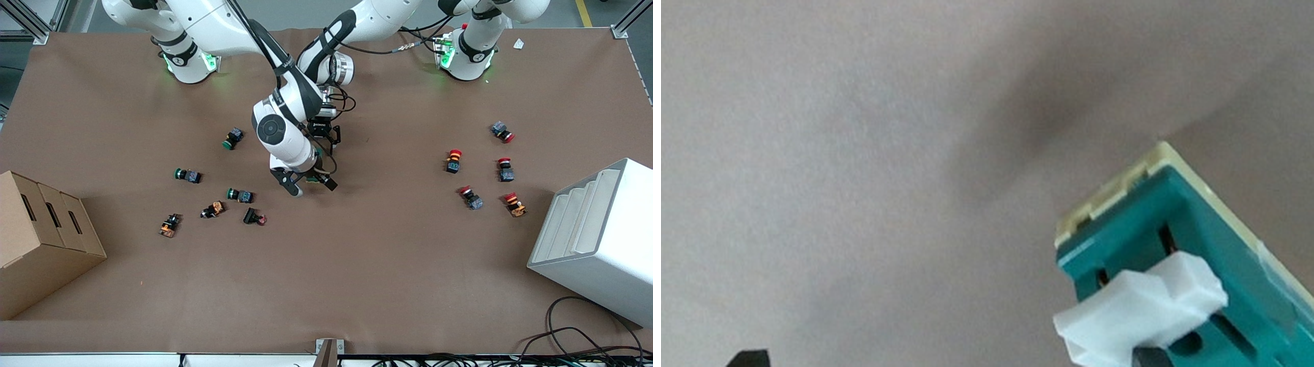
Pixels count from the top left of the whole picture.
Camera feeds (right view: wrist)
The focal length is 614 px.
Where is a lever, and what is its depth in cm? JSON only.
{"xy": [1140, 314], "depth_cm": 14.3}
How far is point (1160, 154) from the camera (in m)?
0.175
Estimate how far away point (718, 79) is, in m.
0.202
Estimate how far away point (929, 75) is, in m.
0.189
